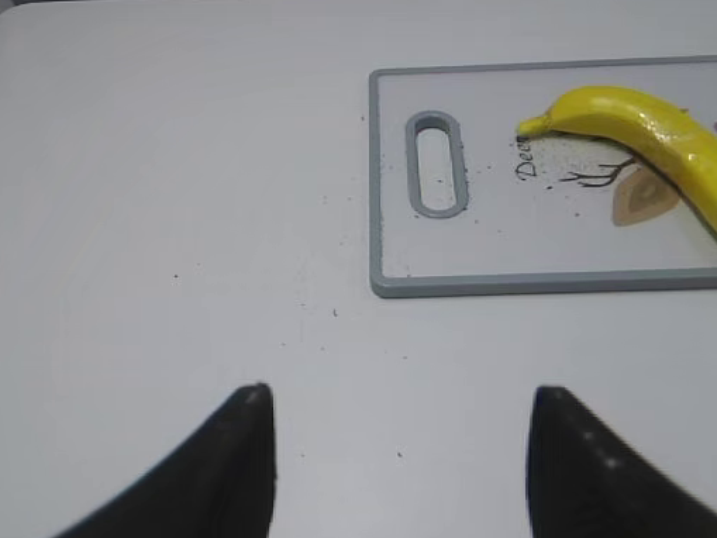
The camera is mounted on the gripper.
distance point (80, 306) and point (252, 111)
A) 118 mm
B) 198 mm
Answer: B
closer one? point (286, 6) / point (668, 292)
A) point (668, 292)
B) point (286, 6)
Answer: A
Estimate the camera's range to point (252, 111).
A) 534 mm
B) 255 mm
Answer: A
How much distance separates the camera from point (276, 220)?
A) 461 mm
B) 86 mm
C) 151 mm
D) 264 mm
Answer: A
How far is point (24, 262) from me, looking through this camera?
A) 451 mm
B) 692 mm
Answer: A
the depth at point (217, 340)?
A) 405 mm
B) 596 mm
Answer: A
